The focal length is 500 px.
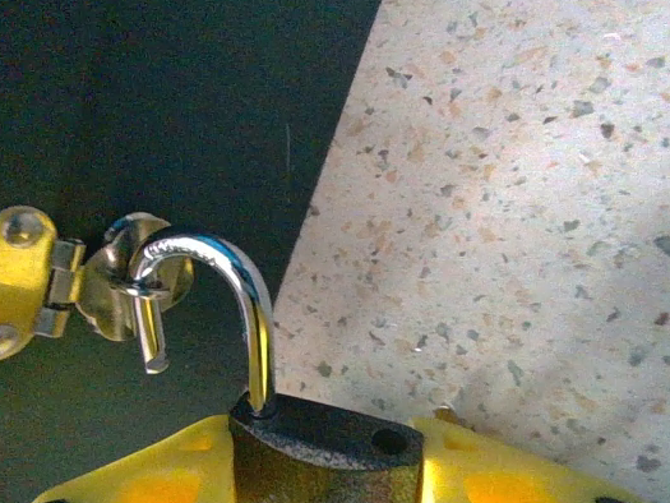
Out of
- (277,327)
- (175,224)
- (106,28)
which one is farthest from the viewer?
(277,327)

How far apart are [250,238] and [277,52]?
0.037 meters

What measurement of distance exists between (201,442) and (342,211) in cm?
5.7

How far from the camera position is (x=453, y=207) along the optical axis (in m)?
0.098

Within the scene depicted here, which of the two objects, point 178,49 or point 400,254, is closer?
point 178,49

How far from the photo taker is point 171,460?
0.241ft

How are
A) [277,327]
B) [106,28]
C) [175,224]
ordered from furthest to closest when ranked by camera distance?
[277,327] → [175,224] → [106,28]

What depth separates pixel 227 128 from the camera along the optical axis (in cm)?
9.1

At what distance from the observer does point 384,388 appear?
10.5 centimetres

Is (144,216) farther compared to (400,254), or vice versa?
(400,254)

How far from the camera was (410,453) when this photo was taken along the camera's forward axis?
0.246 ft

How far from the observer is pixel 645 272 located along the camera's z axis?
3.17 inches

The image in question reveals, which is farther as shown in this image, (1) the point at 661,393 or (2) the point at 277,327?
(2) the point at 277,327

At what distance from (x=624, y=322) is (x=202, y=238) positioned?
0.229ft

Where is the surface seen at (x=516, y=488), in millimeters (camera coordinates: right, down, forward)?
(24, 32, 67)

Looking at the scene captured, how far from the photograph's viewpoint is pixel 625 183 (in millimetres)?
82

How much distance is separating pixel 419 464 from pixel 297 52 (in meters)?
0.077

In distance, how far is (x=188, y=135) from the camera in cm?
8.5

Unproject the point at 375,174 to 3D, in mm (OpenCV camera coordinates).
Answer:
(9, -17, 108)

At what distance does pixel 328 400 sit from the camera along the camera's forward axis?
0.369ft

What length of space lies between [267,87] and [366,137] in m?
0.025

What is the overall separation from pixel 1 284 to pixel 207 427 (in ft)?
0.130

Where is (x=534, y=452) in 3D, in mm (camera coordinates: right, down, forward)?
(35, 36, 88)
